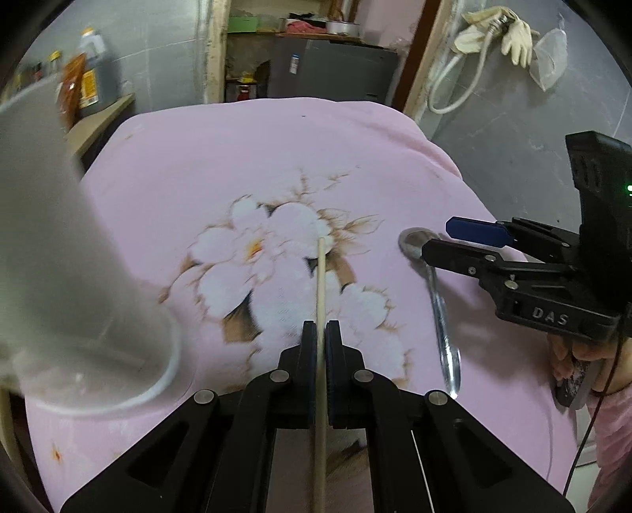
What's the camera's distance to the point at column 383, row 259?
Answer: 17.0 centimeters.
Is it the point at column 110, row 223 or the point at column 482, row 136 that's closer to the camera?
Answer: The point at column 110, row 223.
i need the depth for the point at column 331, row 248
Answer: 16.5 centimeters.
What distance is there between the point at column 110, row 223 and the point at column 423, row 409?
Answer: 23.2 centimeters.
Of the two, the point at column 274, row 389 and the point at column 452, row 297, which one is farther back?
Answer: The point at column 452, row 297.
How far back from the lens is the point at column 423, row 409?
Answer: 6.2 centimeters.
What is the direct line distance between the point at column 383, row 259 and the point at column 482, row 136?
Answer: 81.7 centimeters.
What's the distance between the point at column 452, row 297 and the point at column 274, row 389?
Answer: 14.5 centimeters.
